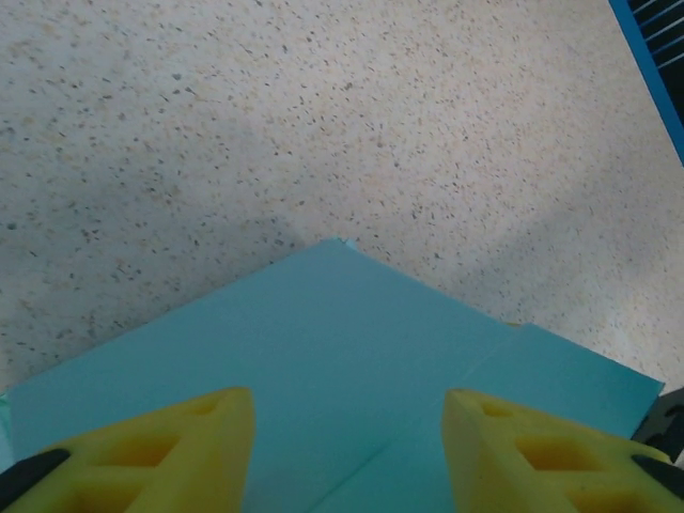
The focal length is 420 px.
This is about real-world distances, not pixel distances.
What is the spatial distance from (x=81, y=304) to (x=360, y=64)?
0.737 ft

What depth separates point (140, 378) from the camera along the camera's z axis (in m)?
0.147

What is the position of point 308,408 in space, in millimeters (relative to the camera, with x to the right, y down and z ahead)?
(-10, 46, 125)

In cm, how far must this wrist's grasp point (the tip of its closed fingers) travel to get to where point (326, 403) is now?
3.5

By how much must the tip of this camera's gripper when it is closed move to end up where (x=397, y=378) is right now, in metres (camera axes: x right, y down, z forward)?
(0.016, 0.005, 0.040)

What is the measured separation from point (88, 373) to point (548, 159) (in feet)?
1.210

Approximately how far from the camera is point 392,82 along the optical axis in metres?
0.296

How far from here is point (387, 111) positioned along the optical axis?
28.9 cm

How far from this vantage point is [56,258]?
18.5 centimetres

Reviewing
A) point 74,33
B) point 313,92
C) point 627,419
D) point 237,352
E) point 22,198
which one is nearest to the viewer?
point 627,419

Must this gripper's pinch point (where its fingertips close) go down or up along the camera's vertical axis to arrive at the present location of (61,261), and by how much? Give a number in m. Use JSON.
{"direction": "up", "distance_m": 0.032}

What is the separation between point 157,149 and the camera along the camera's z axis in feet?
0.701

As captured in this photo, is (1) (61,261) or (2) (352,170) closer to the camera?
(1) (61,261)

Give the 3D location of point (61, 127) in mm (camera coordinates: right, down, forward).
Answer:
(-133, -61, 196)

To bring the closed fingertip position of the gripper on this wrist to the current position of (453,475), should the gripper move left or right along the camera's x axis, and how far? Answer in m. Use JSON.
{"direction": "right", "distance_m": 0.022}

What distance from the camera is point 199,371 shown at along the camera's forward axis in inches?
5.72

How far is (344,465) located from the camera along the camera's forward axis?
10.8 centimetres

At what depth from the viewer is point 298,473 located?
0.349 feet

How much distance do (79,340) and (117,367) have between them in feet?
0.146

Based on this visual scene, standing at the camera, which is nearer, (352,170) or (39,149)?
(39,149)

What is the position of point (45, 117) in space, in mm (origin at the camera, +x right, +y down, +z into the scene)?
(-139, -65, 193)

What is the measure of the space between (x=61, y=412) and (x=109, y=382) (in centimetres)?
1.6

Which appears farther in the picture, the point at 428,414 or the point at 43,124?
the point at 43,124

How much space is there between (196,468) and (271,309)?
4.35 inches

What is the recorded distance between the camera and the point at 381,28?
30.0 centimetres

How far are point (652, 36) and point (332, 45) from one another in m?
0.461

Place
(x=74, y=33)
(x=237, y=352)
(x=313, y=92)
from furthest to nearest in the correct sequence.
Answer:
(x=313, y=92) > (x=74, y=33) > (x=237, y=352)
